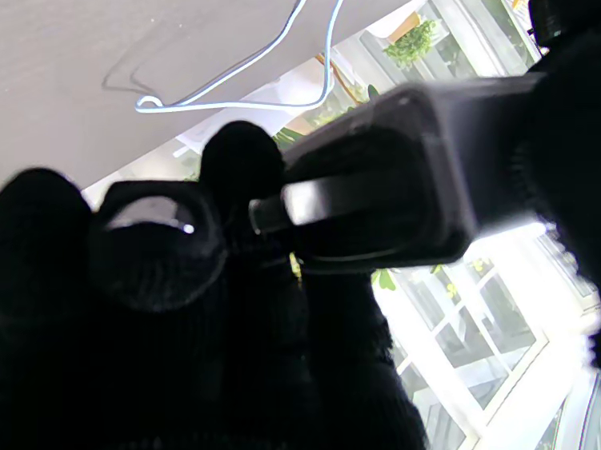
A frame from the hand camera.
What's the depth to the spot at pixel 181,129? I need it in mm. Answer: 519mm.
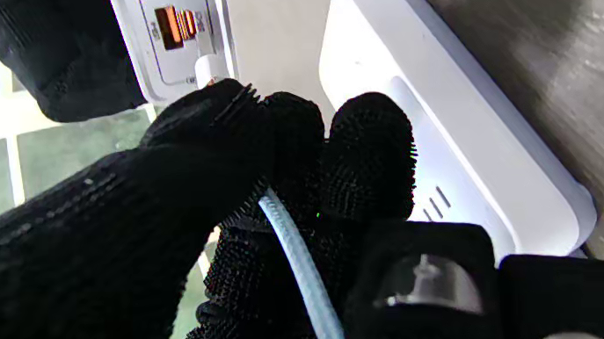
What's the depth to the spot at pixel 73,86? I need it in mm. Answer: 175mm.
